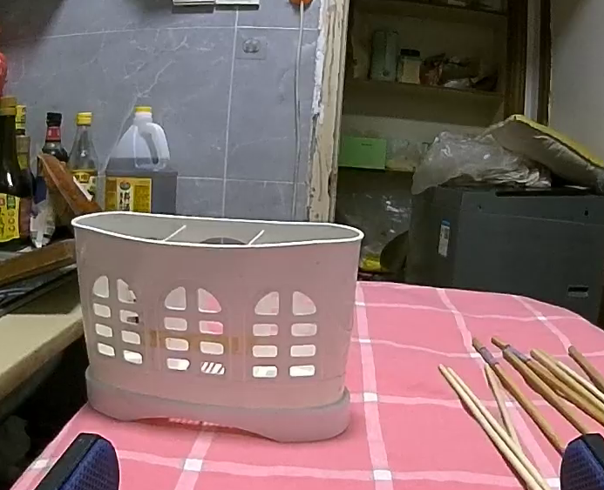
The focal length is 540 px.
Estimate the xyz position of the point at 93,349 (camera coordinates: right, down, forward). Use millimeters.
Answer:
(-141, 68, 337)

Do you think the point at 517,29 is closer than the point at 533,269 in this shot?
No

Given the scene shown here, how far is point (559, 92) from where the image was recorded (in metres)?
1.834

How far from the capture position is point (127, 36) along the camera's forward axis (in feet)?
3.184

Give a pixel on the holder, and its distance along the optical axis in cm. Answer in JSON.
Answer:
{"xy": [219, 328], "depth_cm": 30.8}

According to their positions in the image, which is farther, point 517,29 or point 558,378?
point 517,29

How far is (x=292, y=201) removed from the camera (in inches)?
39.91

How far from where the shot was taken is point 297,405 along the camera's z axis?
319 millimetres

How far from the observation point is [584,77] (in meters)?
1.617

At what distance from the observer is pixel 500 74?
2.168 meters

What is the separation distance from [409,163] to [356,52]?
1.754 ft

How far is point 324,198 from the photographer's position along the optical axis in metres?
1.018

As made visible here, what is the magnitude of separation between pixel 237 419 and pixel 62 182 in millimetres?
662

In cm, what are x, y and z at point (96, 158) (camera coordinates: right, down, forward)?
(-41.2, -17.7, 101.0)

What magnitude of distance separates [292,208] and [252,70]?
0.903 feet

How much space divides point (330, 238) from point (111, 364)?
0.166 meters

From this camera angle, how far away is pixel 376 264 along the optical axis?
7.057 ft

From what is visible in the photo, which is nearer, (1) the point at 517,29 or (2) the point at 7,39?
(2) the point at 7,39
